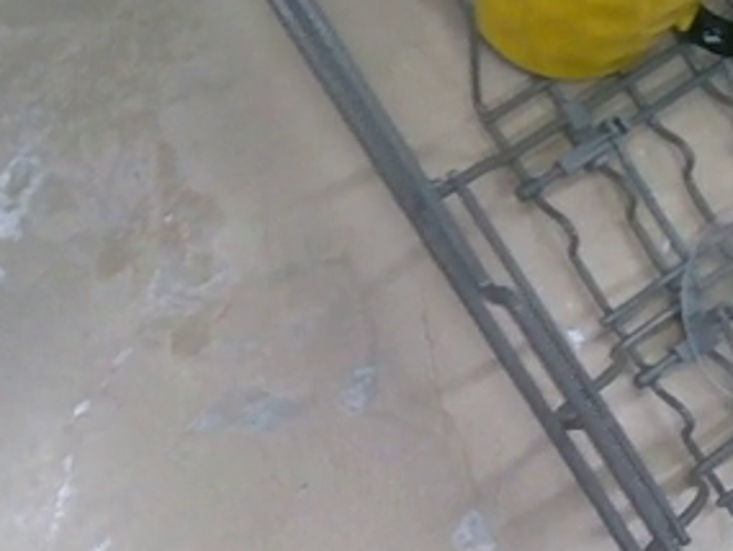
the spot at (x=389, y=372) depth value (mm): 370
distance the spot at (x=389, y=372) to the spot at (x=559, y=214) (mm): 88
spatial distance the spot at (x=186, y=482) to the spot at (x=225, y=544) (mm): 26
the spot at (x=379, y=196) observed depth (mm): 379
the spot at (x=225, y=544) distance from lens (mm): 351
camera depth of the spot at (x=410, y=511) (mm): 364
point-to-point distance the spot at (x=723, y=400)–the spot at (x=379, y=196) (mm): 158
